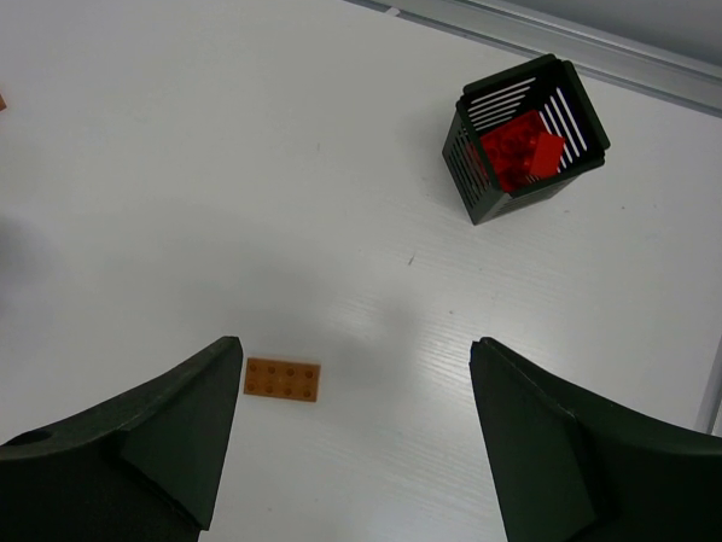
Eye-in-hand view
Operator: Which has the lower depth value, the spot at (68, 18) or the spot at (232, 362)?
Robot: spot at (232, 362)
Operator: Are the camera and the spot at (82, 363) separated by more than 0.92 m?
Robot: No.
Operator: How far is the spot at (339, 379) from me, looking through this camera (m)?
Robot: 0.412
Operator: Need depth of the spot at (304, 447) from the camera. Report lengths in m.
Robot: 0.407
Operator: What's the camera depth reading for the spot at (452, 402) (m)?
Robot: 0.405
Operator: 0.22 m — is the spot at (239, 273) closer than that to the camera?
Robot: No.
